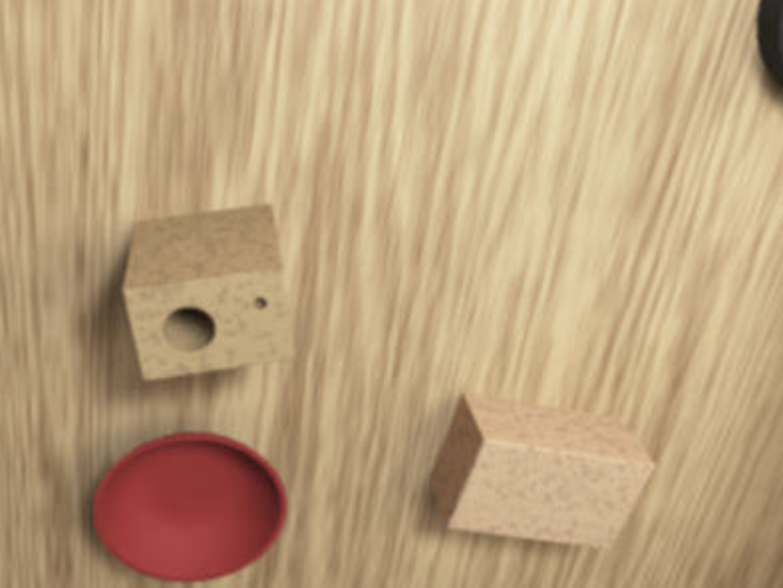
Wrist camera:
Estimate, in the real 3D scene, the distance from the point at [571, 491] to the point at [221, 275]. 8.7 inches.
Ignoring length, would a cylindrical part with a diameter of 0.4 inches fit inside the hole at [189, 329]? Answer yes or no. Yes.
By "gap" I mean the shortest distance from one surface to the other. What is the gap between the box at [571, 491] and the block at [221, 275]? 4.5 inches.
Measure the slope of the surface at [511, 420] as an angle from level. 90°.
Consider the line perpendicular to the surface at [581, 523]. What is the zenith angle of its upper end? 0°.
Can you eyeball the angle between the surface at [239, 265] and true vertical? 1°.
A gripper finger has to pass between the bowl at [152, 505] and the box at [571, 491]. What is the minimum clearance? 3.1 inches.
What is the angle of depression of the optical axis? 59°.
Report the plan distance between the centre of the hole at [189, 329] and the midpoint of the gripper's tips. 3.0 inches.
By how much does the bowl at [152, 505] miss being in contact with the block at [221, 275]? 2.3 inches.
